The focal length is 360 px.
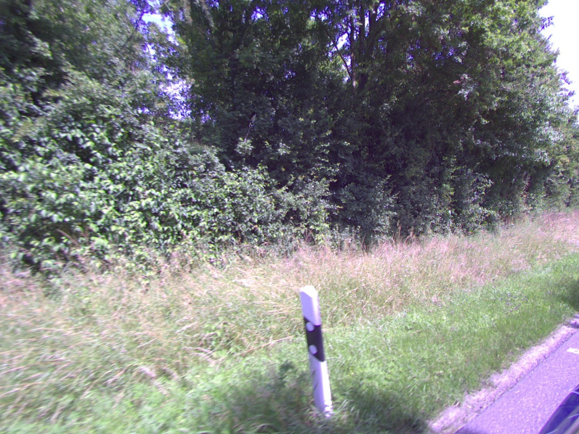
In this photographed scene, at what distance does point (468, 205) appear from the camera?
13190 mm

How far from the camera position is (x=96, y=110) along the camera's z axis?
5466mm

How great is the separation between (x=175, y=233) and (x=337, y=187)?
15.8 feet

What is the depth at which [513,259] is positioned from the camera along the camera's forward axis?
1007cm

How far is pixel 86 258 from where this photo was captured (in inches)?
203

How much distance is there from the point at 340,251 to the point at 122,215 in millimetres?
4760

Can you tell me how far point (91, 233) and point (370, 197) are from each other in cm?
645

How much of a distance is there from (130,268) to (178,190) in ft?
5.08

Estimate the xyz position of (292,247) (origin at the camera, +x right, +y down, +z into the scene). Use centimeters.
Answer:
(7, 64, 801)

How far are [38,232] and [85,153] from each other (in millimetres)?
1307

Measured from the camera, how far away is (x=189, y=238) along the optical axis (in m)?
5.74

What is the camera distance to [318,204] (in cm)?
840

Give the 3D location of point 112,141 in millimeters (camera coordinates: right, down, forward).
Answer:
(-2814, -1151, 5773)

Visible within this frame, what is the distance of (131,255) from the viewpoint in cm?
546

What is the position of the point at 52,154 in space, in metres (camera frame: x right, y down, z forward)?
(-3.32, -0.84, 5.11)

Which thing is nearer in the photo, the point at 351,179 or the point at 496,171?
the point at 351,179

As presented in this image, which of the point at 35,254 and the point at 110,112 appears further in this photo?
the point at 110,112

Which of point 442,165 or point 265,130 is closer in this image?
point 265,130

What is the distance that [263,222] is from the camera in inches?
292

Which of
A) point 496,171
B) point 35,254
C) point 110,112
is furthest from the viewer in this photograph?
point 496,171

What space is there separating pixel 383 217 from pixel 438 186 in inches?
148

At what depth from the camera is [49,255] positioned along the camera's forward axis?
445 cm

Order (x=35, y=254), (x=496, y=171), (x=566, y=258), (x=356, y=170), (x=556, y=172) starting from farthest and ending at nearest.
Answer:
(x=556, y=172), (x=496, y=171), (x=566, y=258), (x=356, y=170), (x=35, y=254)
